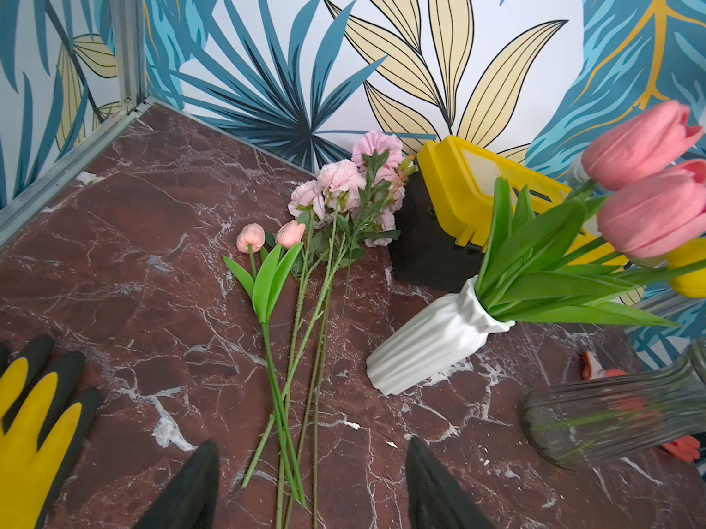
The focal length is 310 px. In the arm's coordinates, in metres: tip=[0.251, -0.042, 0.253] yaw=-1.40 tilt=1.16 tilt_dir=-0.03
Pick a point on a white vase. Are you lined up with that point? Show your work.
White vase: pixel (448, 329)
Spot straight below the gripper: (197, 501)
Gap right in the image ~ 0.184 m
Gap up in the image ~ 0.122 m
Image right, in the arm's axes = (cos(yaw), sin(yaw)) = (cos(-1.40), sin(-1.40)) = (0.170, -0.985)
Image up, in the arm's axes = (-sin(yaw), cos(yaw)) = (0.985, 0.170)
Move = gap right * image right + gap up * image up = 0.184 * (0.170, -0.985) + 0.122 * (0.985, 0.170) = (0.151, -0.160) m
New position = tip + move = (0.251, -0.042) + (0.151, -0.160) = (0.402, -0.202) m
Length of the move = sqrt(0.151**2 + (-0.160)**2) = 0.220 m
Lined up (within 0.02 m)? 0.220 >= 0.02, so no
